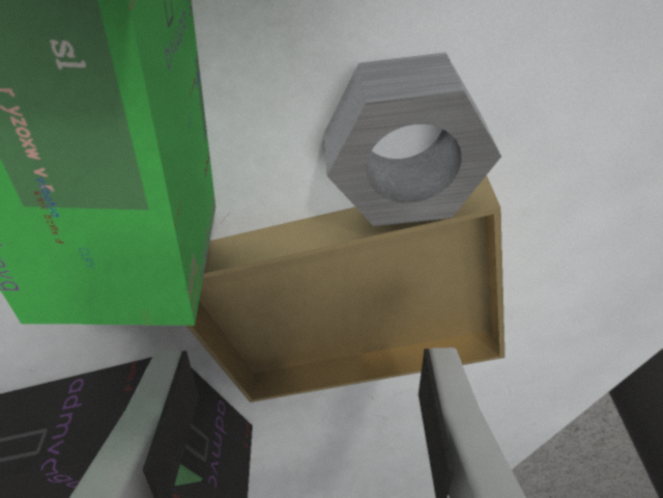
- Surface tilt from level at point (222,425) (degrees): 90°
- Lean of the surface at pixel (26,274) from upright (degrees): 90°
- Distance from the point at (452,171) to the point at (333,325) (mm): 95 millimeters
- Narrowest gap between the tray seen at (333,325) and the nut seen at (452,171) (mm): 6 millimeters
